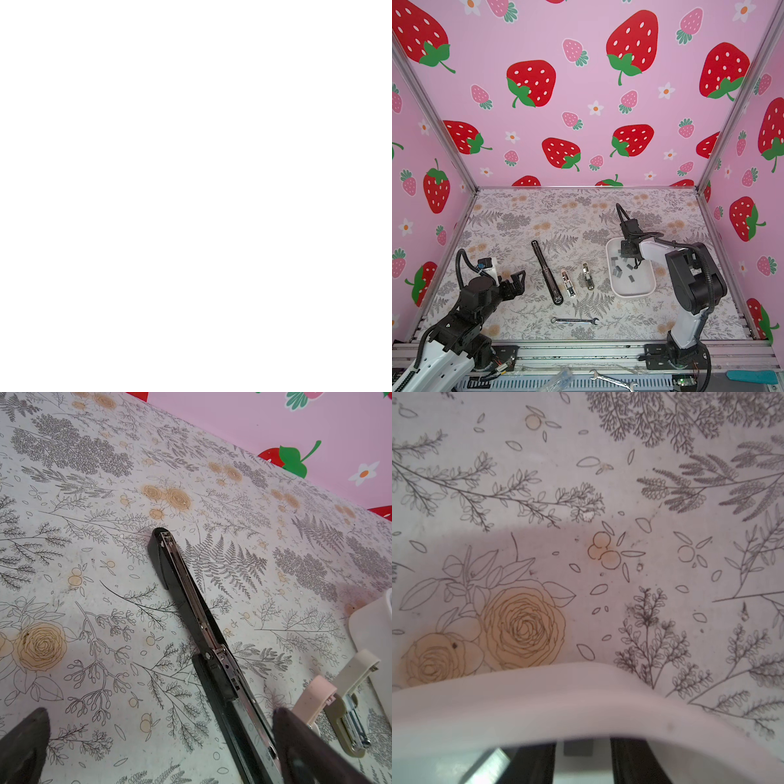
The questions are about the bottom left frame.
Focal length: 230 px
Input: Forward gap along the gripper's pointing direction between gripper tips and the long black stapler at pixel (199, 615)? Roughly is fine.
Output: 5 inches
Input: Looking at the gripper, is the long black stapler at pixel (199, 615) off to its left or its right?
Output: Right
